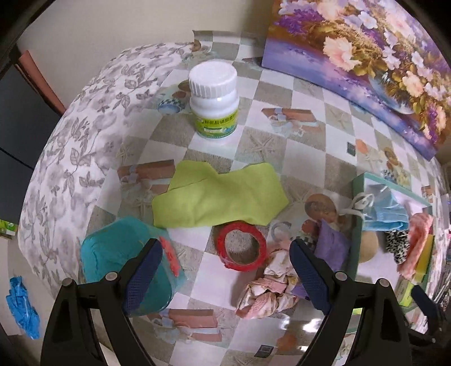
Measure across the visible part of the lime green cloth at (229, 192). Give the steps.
True size ≈ 15.7 cm
Edges: (161, 194), (283, 192)
Size in pixels = sqrt((283 - 161)^2 + (194 - 192)^2) = 122 px
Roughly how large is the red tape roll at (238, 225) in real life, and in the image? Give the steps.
True size ≈ 5.6 cm
Edges: (241, 221), (241, 271)
Size in pixels = 271 - 221 = 50 px
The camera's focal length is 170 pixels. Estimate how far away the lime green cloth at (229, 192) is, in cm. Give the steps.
Distance = focal length * true size / size in pixels = 170 * 15.7 / 122 = 21.9 cm
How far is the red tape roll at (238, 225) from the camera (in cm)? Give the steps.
Distance = focal length * true size / size in pixels = 170 * 5.6 / 50 = 19.0 cm
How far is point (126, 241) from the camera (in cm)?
11.5
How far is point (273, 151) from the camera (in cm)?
23.2
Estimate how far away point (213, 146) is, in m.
0.23
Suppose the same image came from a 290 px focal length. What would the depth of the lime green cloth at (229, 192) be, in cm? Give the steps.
Distance = focal length * true size / size in pixels = 290 * 15.7 / 122 = 37.3 cm
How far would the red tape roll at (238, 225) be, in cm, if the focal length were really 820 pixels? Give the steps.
Distance = focal length * true size / size in pixels = 820 * 5.6 / 50 = 91.8 cm
